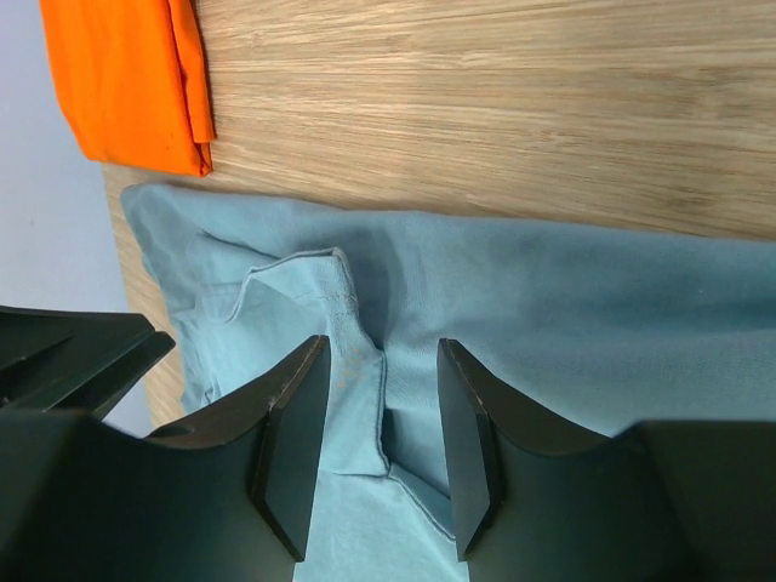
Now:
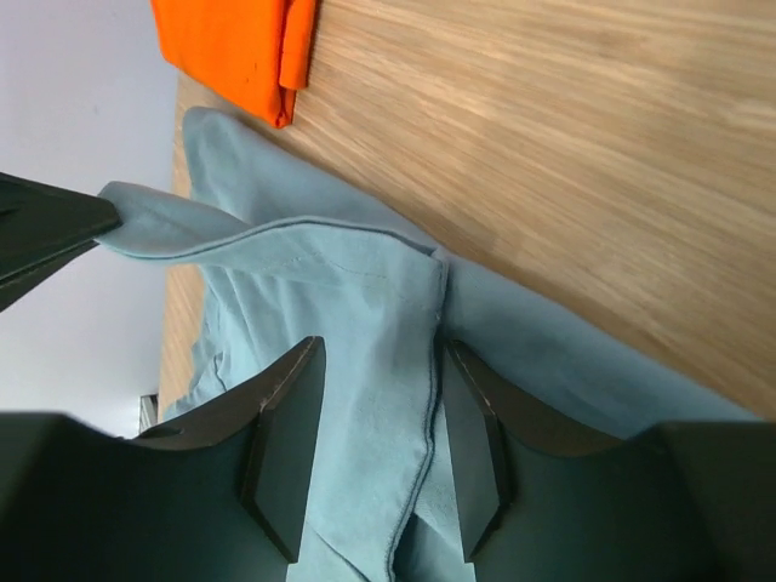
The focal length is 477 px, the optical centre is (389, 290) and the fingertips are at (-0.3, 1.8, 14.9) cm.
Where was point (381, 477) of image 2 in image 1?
[354, 409]
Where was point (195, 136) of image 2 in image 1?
[135, 209]
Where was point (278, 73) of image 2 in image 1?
[191, 134]
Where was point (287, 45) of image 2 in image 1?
[192, 111]
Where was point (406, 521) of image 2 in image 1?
[381, 415]
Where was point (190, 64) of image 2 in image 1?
[114, 153]
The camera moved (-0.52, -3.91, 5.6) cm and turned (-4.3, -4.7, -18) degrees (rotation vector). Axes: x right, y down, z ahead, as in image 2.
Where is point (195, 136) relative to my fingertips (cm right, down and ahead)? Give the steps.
Match in image 1: (135, 209)
Lens distortion: small
Corrected for the turn = (135, 209) rotated by (4.3, 4.7, 18) degrees = (220, 108)
Shift in y = 108 − 136 = -28 px
Pixels from centre = 108 − 290 = -182 px
Depth = (focal length × move down − pixels from centre × move ahead) ÷ shift = (477 × (-3.91) − (-182) × 5.6) ÷ (-28) = (-1865.07 − (-1019.2)) ÷ (-28) = -845.87 ÷ (-28) = 30.2 cm
Right of the camera ≈ -12.4 cm
Down from the camera ≈ -9.8 cm
Offset = (right, down, depth) − fingertips = (-12.4, -9.8, 30.2) − (-0.3, 1.8, 14.9) = (-12.1, -11.6, 15.3) cm
Would the fingertips close on that exact spot? no
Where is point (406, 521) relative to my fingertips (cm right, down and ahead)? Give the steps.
Match in image 1: (381, 415)
Lens distortion: small
Corrected for the turn = (381, 415) rotated by (4.3, 4.7, 18) degrees = (387, 375)
Shift in y = 375 − 521 = -146 px
Pixels from centre = 375 − 290 = 85 px
Depth = (focal length × move down − pixels from centre × move ahead) ÷ shift = (477 × (-3.91) − 85 × 5.6) ÷ (-146) = (-1865.07 − 476) ÷ (-146) = -2341.07 ÷ (-146) = 16.0 cm
Right of the camera = (x − centre x) × depth ÷ focal length = (406 − 389) × 16.0 ÷ 477 = 0.6 cm
Down from the camera = (y − centre y) × depth ÷ focal length = (521 − 290) × 16.0 ÷ 477 = 7.7 cm
Offset = (right, down, depth) − fingertips = (0.6, 7.7, 16.0) − (-0.3, 1.8, 14.9) = (0.9, 5.9, 1.1) cm
Would the fingertips close on that exact spot? no
